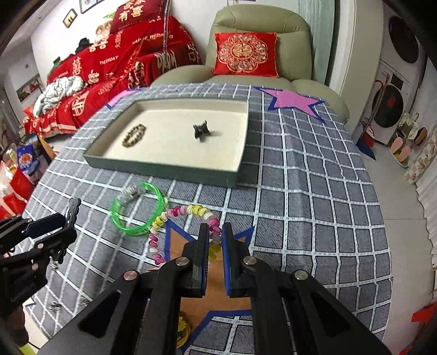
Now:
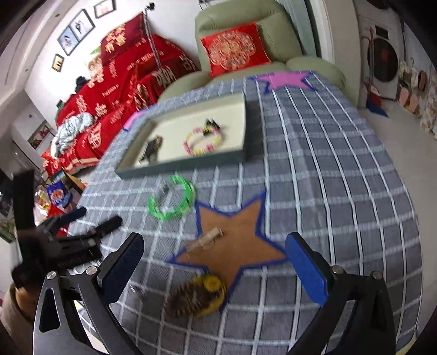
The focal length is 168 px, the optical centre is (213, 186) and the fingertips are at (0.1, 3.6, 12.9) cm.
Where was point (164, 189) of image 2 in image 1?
[133, 193]
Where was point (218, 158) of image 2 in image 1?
[204, 173]
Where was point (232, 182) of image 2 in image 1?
[214, 207]
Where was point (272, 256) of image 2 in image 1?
[247, 306]
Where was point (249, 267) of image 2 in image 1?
[220, 315]
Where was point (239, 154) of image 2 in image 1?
[231, 175]
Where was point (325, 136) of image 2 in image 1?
[325, 176]
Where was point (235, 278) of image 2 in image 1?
[202, 321]
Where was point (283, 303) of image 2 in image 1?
[250, 351]
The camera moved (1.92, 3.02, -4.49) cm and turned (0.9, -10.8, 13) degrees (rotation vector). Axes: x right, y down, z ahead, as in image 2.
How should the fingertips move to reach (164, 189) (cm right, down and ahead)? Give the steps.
In image 1: (133, 193)
Lens distortion: too large to triangulate
Depth ≈ 29.4 cm
Right of the camera ≈ -8.9 cm
Down from the camera ≈ 0.5 cm
Offset = (right, down, depth) - fingertips = (-8.9, 0.5, 29.4) - (0.1, 3.6, 12.9) = (-9.0, -3.1, 16.5) cm
Is that point where the fingertips would close? no
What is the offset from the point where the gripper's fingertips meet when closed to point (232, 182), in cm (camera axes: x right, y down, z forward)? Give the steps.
In image 1: (214, 207)
Lens distortion: small
Without the rotation = (214, 207) rotated by (-0.9, 10.8, -13) degrees = (251, 206)
Shift in y = 206 - 182 = 24 px
Pixels from centre = 206 - 186 = 20 px
Depth = (focal length × move down - pixels from centre × move ahead) / shift = (168 × 3.02 - 20 × (-4.49)) / 24 = (507.36 - (-89.8)) / 24 = 597.16 / 24 = 24.9 cm
Right of the camera = (x - centre x) × depth / focal length = (232 - 213) × 24.9 / 168 = 2.8 cm
Down from the camera = (y - centre y) × depth / focal length = (182 - 186) × 24.9 / 168 = -0.6 cm
Offset = (right, down, depth) - fingertips = (2.8, -0.6, 24.9) - (0.1, 3.6, 12.9) = (2.7, -4.2, 12.0) cm
Is that point where the fingertips would close? no
